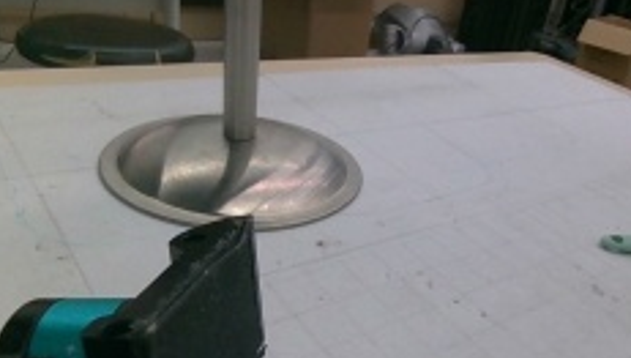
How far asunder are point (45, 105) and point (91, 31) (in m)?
0.910

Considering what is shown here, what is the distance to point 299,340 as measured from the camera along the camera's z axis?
243 mm

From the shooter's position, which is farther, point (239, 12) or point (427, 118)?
point (427, 118)

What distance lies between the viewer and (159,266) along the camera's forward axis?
281mm

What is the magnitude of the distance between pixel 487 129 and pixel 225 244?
16.61 inches

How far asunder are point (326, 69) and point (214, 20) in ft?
7.269

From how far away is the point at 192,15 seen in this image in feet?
8.542

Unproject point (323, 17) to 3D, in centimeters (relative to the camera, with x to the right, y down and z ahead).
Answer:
(4.2, -60.4, 231.1)

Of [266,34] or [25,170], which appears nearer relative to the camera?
[25,170]

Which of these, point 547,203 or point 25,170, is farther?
point 547,203

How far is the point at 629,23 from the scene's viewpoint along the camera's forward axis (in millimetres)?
2843

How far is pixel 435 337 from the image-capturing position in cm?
25.0

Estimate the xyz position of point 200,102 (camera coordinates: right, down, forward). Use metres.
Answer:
(-0.081, -0.055, 0.462)

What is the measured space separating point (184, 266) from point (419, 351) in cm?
17.9

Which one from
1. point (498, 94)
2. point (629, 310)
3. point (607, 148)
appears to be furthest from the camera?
point (498, 94)

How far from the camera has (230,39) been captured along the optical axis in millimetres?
338

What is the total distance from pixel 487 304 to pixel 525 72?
17.97 inches

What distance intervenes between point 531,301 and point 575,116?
0.325 meters

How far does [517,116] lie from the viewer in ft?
1.707

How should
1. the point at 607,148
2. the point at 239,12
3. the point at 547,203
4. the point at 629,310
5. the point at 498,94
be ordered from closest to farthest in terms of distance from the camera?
the point at 629,310, the point at 239,12, the point at 547,203, the point at 607,148, the point at 498,94

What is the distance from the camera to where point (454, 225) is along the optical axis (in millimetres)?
335

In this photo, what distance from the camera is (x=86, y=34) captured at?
1250mm

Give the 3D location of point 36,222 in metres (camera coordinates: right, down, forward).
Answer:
(-0.129, 0.022, 0.304)
